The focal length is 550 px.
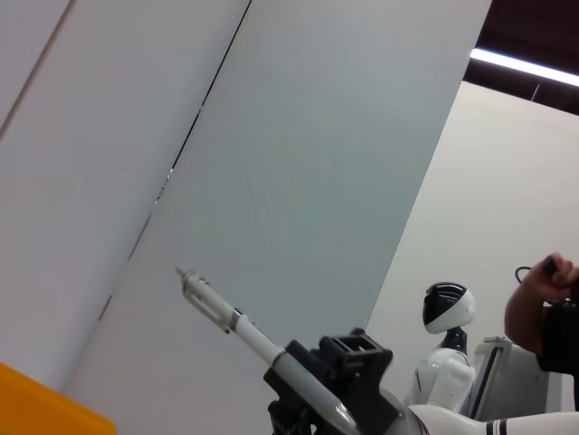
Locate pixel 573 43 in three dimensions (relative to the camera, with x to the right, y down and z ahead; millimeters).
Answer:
(1891, -1148, 3624)

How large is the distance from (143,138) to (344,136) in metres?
0.329

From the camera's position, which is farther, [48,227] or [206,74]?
[206,74]

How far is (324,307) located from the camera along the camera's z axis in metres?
0.861

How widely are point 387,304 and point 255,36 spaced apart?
2071 millimetres

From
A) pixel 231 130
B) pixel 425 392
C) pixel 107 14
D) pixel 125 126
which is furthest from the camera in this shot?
pixel 425 392

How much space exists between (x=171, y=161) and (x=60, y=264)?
277 mm

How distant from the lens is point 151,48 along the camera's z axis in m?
0.719

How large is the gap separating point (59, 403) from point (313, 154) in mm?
553

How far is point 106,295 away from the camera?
0.886m

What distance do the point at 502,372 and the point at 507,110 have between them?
5.616 feet

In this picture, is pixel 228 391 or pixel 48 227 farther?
pixel 228 391

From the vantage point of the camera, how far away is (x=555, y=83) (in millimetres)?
3871

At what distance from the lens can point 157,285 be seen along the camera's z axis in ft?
2.934

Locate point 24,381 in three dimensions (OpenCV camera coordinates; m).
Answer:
(-0.248, 0.156, 0.534)

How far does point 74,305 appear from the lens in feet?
2.623

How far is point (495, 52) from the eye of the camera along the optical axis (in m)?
3.991

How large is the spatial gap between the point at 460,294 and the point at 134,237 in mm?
1476

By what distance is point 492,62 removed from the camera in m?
3.952

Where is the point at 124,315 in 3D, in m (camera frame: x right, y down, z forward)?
(-0.254, 0.154, 0.889)

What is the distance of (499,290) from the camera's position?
2.822 metres

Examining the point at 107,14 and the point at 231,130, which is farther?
the point at 231,130

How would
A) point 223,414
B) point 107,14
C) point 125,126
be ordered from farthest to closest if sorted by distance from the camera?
point 223,414
point 125,126
point 107,14
